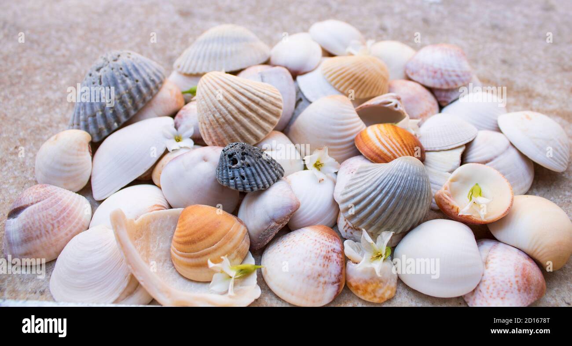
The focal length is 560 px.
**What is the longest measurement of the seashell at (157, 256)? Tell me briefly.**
Maybe 0.060 meters.

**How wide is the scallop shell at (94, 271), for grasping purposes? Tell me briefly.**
About 0.039 meters across.

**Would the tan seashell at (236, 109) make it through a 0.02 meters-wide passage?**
No.

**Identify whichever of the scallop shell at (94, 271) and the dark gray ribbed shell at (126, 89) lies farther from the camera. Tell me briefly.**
The dark gray ribbed shell, by depth.

